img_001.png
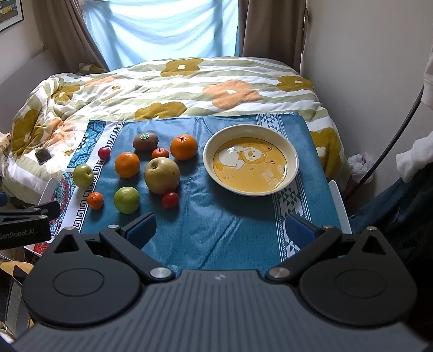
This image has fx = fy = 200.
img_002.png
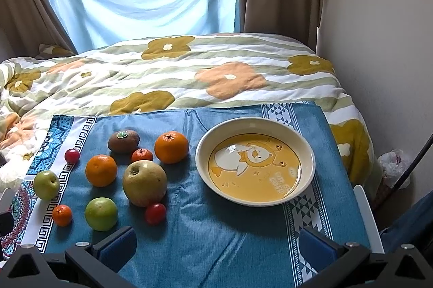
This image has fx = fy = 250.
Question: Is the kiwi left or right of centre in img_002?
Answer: left

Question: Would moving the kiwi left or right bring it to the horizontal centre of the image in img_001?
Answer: right

